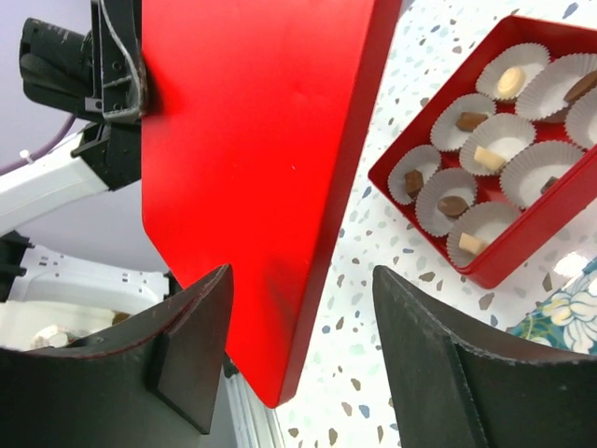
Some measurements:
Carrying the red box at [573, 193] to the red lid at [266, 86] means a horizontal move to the left in the frame.
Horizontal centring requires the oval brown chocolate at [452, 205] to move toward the left.
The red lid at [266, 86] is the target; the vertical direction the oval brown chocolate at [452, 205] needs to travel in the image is up.
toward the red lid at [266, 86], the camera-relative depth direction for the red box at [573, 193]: closer
